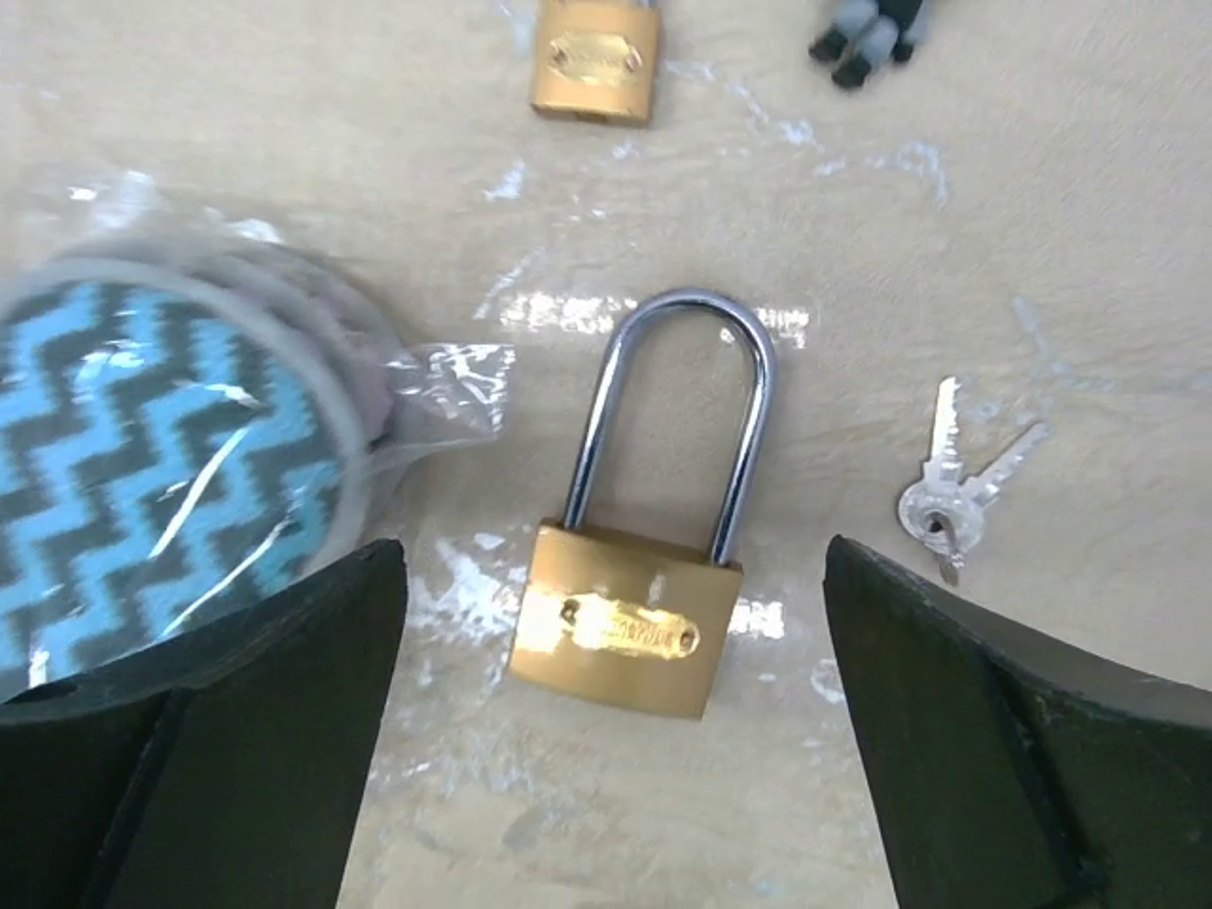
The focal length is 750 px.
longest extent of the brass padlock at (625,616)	11.4 centimetres.
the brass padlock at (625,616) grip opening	4.7 centimetres.
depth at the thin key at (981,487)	20.4 centimetres.
